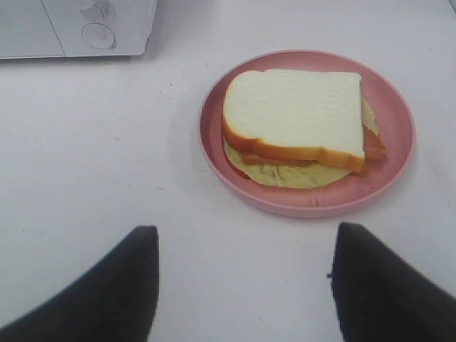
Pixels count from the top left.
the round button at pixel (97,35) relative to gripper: left: 15.7 cm; up: 0.8 cm; forward: 41.1 cm
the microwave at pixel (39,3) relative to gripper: left: 20.8 cm; up: 4.4 cm; forward: 39.0 cm
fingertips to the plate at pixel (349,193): 30.3 cm
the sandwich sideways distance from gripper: right: 5.0 cm
